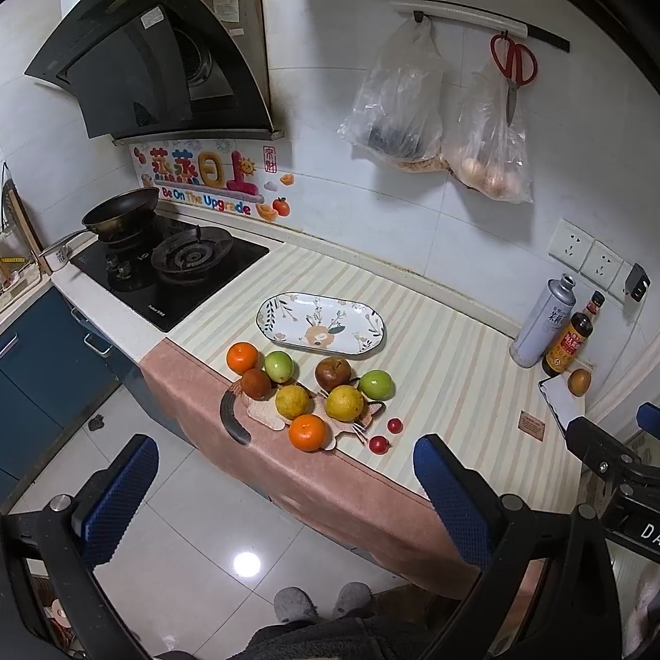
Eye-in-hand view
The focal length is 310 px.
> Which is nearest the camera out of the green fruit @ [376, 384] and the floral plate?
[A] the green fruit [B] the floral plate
[A]
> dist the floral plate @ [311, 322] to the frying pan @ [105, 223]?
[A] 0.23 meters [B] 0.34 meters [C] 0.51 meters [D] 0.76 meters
[D]
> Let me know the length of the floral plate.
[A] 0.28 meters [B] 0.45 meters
[A]
